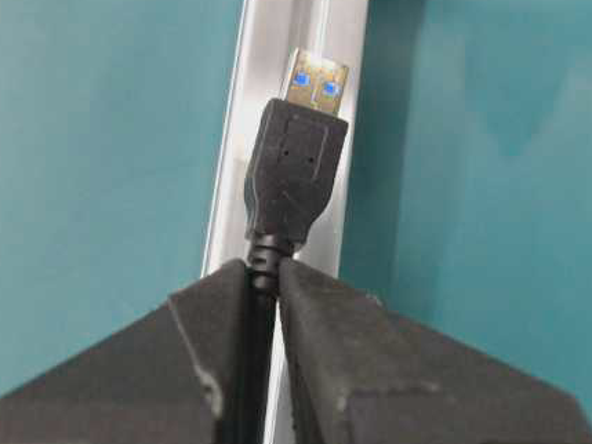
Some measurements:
Prompt: Of the surface at <348, 62> and the surface at <509, 123>, which lies nearer to the camera? Reply in plain English.
Response: The surface at <348, 62> is nearer.

Prompt: What is the depth value of the surface at <478, 284>? Reply in plain English.
Response: About 23.2 cm.

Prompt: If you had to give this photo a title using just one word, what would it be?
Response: Connector

Prompt: Checking: how far is the black plug @ <296, 167> from my camera right now? Reply in plain English.
Response: Depth: 16.1 cm.

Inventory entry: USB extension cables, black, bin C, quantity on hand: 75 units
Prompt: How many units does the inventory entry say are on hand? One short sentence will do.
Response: The entry lists 75 units on hand.

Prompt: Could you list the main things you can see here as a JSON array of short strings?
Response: ["black USB plug with a metal tip", "black cable", "dark gripper fingers", "silvery metal rail", "teal surface"]

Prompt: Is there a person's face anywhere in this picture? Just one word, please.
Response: No

